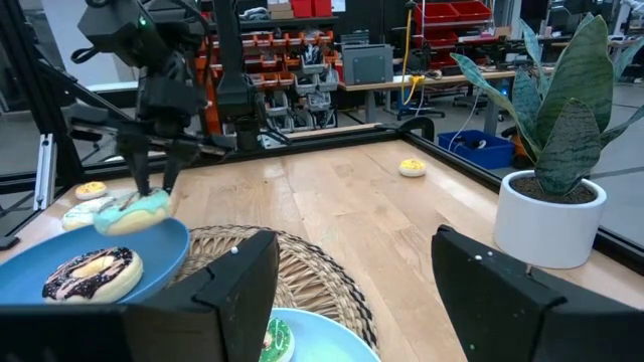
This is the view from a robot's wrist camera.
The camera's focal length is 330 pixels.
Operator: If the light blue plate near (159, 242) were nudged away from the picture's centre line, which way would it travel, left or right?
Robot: left
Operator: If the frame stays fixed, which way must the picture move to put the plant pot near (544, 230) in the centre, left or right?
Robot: left
